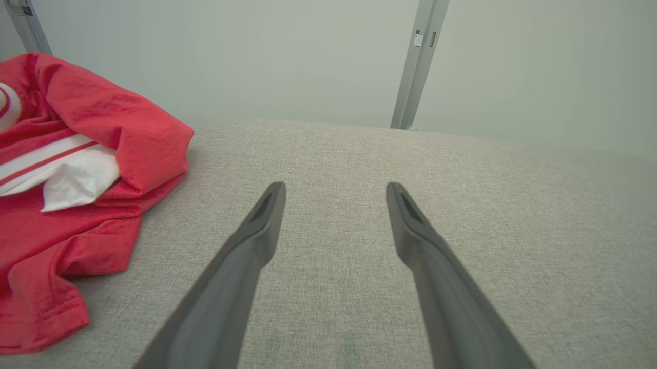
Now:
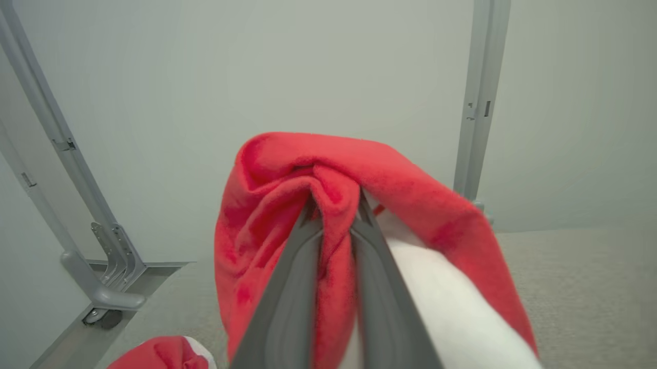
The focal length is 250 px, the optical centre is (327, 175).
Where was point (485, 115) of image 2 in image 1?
[431, 45]
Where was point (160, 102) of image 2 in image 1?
out of view
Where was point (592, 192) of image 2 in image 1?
[505, 134]
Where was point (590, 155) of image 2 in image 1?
[509, 99]
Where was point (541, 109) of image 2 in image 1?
[476, 49]
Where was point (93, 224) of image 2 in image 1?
hidden
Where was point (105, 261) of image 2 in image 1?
hidden
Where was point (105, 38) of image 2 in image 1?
out of view
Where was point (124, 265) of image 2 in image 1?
hidden
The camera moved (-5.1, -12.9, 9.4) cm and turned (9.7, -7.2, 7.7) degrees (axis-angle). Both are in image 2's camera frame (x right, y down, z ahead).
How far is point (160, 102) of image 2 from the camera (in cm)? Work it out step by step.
In image 1: out of view, so can't triangulate
Depth ≈ 56.5 cm
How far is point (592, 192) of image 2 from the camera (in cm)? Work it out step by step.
In image 1: (505, 134)
Lens distortion: too large to triangulate
Depth ≈ 60.6 cm
